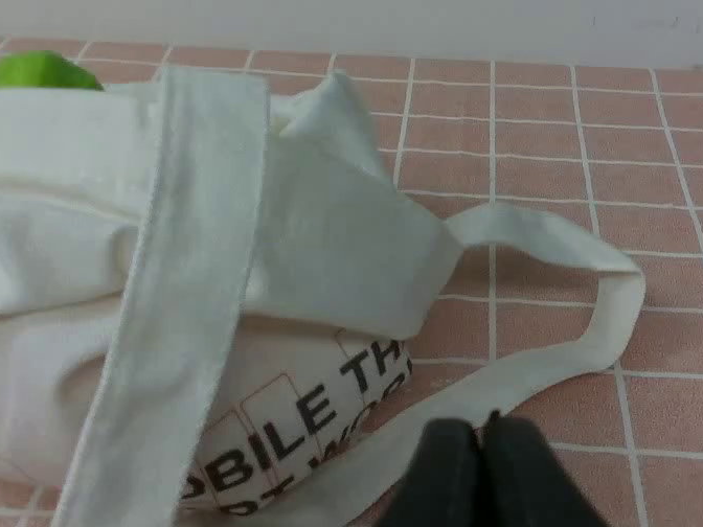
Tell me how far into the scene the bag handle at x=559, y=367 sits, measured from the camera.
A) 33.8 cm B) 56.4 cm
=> A) 33.8 cm
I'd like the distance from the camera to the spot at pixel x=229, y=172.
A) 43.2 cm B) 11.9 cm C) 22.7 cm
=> C) 22.7 cm
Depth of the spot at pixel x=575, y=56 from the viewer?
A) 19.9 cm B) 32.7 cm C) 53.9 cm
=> C) 53.9 cm
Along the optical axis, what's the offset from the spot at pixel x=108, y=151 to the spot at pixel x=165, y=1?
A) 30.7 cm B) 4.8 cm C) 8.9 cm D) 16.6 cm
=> A) 30.7 cm
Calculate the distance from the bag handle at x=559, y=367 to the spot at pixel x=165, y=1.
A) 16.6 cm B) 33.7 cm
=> B) 33.7 cm
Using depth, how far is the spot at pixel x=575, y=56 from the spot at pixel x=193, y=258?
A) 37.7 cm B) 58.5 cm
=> A) 37.7 cm
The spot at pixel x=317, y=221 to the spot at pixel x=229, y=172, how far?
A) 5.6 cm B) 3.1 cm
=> B) 3.1 cm
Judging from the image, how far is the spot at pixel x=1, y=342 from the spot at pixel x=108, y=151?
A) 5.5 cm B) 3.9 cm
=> A) 5.5 cm
